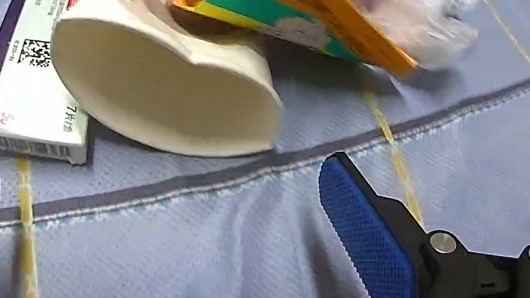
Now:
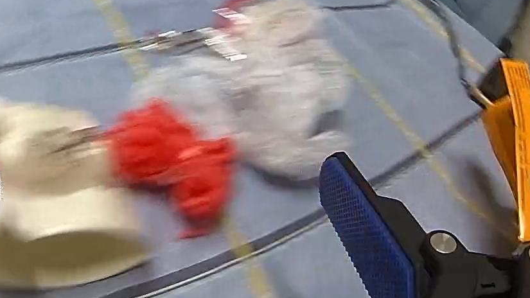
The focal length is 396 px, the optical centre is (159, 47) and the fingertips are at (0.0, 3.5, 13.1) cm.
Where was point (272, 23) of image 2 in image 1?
out of view
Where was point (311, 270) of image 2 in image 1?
[447, 164]
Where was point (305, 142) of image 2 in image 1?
[439, 24]
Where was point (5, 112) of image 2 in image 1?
out of view
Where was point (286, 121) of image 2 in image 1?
[422, 4]
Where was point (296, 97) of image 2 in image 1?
out of view
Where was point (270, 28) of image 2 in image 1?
out of view
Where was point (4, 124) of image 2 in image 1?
out of view
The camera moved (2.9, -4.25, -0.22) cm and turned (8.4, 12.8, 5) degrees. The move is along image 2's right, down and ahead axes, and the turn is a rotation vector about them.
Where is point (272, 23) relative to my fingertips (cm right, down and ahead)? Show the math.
Same point in image 1: out of view, so can't triangulate
Depth ≈ 23.4 cm
Right of the camera = (x − centre x) × depth / focal length = (272 − 159) × 23.4 / 396 = 6.7 cm
Down from the camera = (y − centre y) × depth / focal length = (23 − 47) × 23.4 / 396 = -1.4 cm
Offset = (right, down, depth) − fingertips = (6.7, -1.4, 23.4) − (0.0, 3.5, 13.1) = (6.7, -4.9, 10.3) cm
Would the fingertips close on that exact spot? no
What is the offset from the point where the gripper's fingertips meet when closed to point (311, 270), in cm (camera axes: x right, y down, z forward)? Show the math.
Same point in image 1: (447, 164)
Lens distortion: too large to triangulate
Depth ≈ 15.8 cm
Right of the camera ≈ 7.3 cm
Down from the camera ≈ 10.7 cm
Offset = (right, down, depth) − fingertips = (7.3, 10.7, 15.8) − (0.0, 3.5, 13.1) = (7.3, 7.2, 2.7) cm
Would the fingertips close on that exact spot? no
